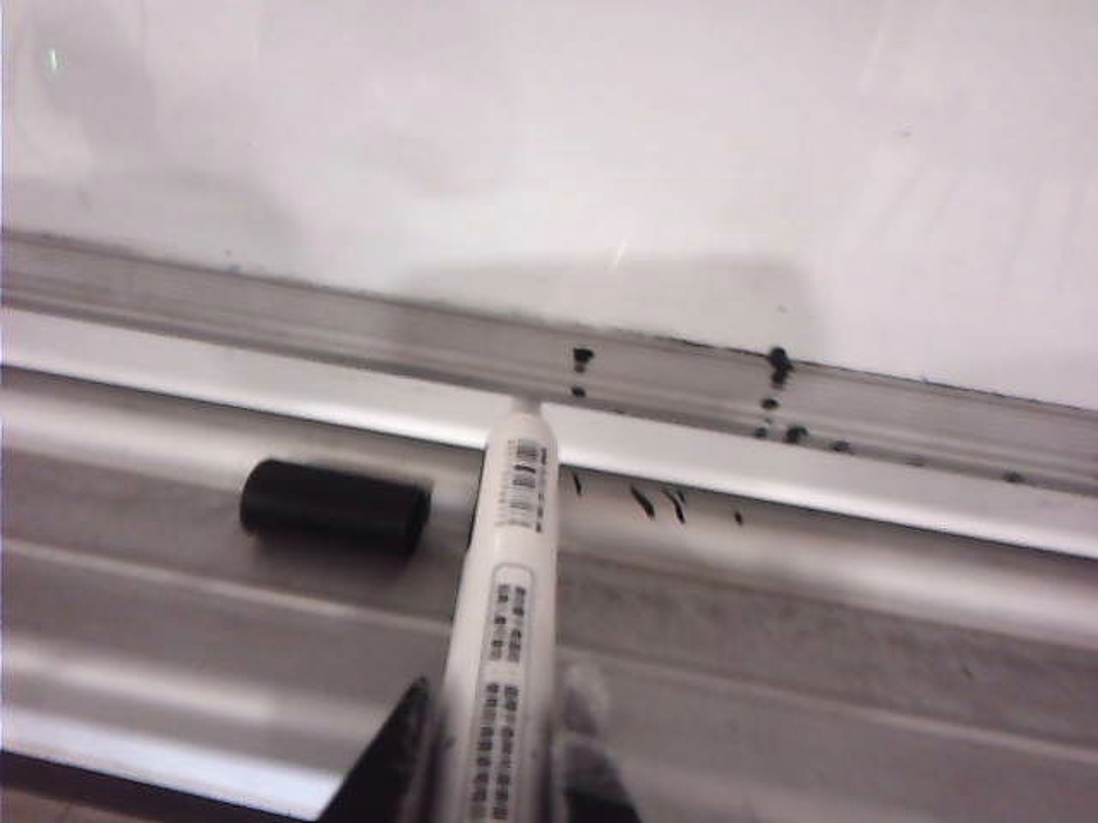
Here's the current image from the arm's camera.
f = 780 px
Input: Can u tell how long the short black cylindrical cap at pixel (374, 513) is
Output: Looks like 3.4 centimeters.
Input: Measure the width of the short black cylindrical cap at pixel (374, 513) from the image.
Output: 1.2 centimeters or so.
